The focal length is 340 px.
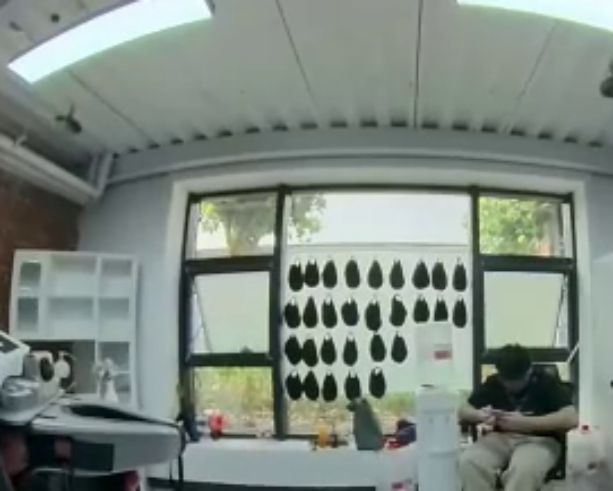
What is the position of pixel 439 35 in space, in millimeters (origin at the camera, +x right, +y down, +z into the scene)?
(624, -1220, 1791)

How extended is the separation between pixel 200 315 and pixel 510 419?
8.920ft

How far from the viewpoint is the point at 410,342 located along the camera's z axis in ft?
8.572

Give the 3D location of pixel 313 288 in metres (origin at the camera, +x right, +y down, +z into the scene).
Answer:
(0.049, 0.351, 2.961)

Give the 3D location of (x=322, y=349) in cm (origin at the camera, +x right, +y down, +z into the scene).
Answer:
(9.8, 83.9, 281.1)

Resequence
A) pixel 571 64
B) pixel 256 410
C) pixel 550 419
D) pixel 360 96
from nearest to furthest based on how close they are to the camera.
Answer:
pixel 550 419 < pixel 571 64 < pixel 360 96 < pixel 256 410

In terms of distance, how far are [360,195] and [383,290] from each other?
86.2cm

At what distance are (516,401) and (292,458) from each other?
1725mm

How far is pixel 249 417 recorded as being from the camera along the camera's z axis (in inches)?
113.05

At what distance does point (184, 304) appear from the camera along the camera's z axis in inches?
127.26

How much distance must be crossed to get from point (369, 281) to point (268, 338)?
3.233 feet

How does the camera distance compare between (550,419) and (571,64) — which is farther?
(571,64)

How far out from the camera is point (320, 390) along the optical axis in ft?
8.982

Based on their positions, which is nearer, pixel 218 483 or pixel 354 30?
pixel 354 30

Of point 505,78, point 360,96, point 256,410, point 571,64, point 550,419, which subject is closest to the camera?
point 550,419

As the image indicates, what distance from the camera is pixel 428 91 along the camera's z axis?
2.245m

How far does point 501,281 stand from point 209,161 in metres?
2.627

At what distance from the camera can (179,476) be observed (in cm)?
253.9

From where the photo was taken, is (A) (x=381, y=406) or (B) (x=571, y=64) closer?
(B) (x=571, y=64)

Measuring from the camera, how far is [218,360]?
3.060 m

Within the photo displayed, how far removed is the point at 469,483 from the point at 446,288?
163.9 cm

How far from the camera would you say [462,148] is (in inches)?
97.83

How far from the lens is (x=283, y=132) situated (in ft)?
9.683
